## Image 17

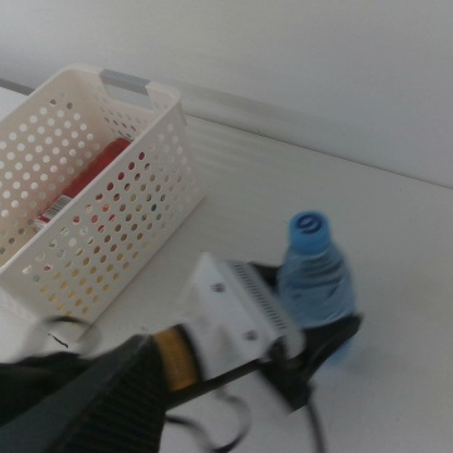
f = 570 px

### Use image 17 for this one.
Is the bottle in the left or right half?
right

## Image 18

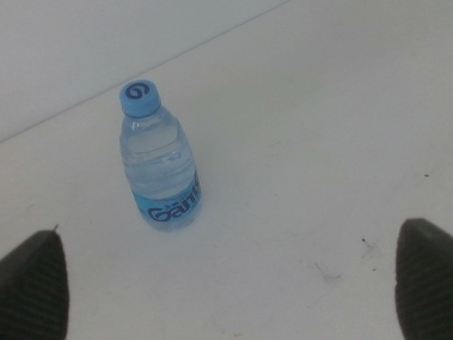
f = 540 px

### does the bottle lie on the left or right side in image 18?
left

